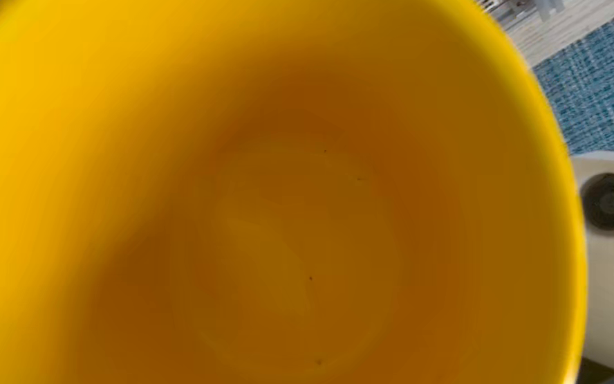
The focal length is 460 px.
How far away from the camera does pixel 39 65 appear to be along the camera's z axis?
5.9cm

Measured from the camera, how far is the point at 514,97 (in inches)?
2.24

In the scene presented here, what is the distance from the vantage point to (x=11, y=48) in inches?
2.21

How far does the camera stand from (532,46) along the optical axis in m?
0.757

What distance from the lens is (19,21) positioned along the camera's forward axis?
5.6cm

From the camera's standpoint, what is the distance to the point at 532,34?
0.759 metres
